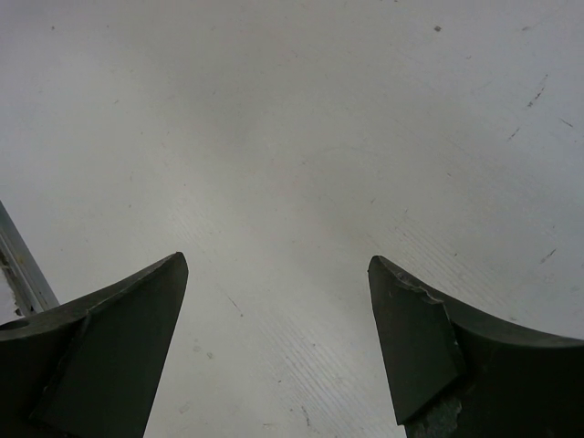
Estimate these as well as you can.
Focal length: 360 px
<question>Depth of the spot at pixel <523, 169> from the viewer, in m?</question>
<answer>0.29 m</answer>
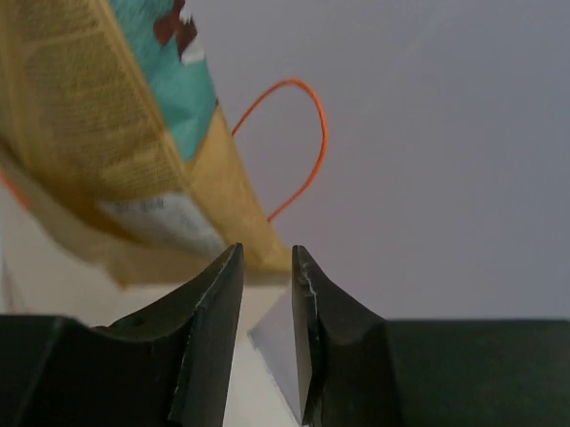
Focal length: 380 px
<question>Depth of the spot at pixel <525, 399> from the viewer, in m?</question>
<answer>0.03 m</answer>
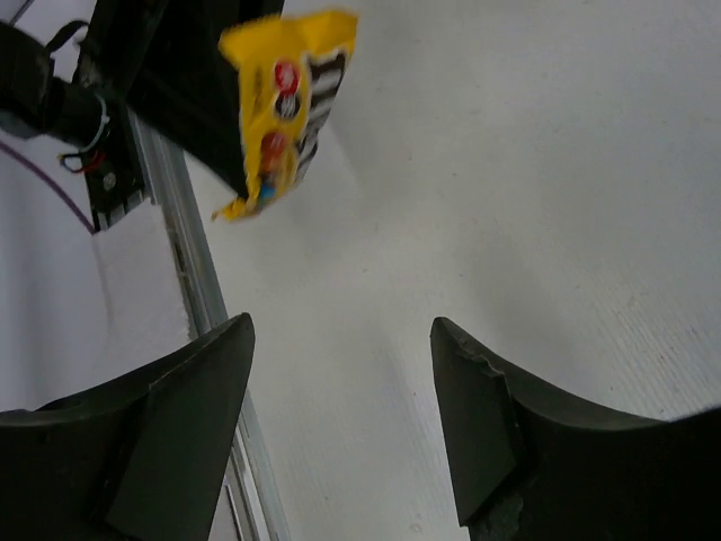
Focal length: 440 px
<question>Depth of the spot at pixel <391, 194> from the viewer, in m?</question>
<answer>0.33 m</answer>
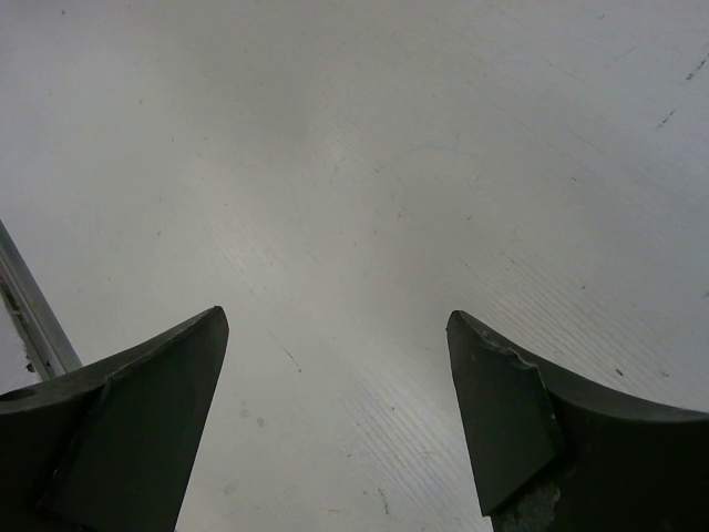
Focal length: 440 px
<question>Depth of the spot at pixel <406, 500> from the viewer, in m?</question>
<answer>0.27 m</answer>
